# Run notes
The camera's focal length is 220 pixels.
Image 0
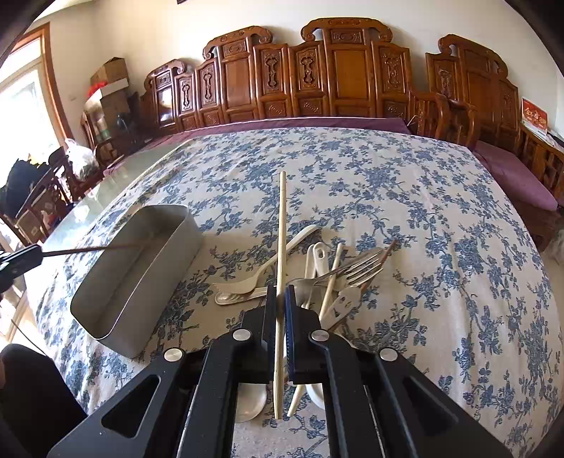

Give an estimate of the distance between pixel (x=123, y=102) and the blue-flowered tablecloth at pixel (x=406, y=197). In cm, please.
226.1 cm.

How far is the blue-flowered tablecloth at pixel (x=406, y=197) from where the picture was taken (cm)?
30.9 cm.

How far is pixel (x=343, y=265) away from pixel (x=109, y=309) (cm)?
32.2 cm.

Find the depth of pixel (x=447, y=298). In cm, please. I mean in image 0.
17.7 cm.

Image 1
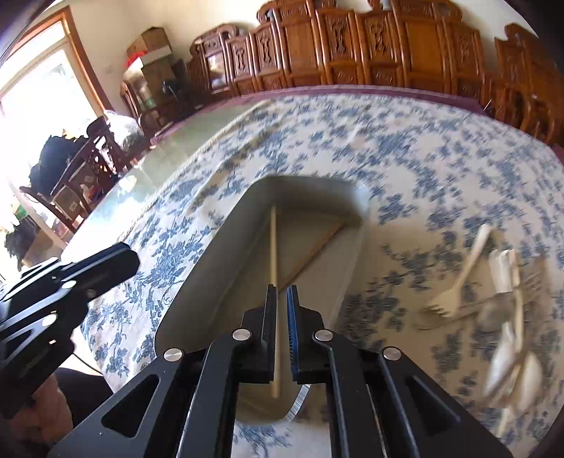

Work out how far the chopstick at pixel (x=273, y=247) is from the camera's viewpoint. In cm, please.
23.2 cm.

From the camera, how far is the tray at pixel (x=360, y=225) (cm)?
21.8 cm.

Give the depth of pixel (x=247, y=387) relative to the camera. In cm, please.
14.4 cm.

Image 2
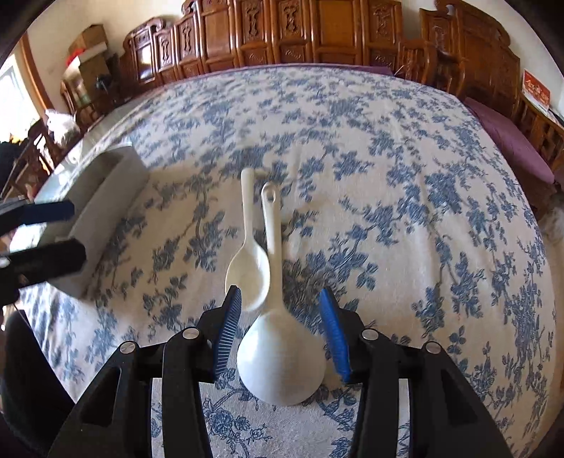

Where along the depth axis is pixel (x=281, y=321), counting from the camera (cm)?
11.4 cm.

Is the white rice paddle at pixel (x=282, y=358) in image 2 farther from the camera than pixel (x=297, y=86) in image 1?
No.

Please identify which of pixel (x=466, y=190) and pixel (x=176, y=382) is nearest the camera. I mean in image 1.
Pixel (x=176, y=382).

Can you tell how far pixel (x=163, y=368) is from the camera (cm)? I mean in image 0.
5.4 cm.

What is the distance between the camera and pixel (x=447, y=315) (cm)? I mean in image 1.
13.6 cm.

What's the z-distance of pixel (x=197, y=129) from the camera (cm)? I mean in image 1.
65.6 cm.

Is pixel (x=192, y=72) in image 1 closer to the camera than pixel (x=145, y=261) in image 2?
No.

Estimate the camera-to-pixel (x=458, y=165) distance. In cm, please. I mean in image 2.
21.3 cm.

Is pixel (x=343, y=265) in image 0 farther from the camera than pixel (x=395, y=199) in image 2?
Yes.

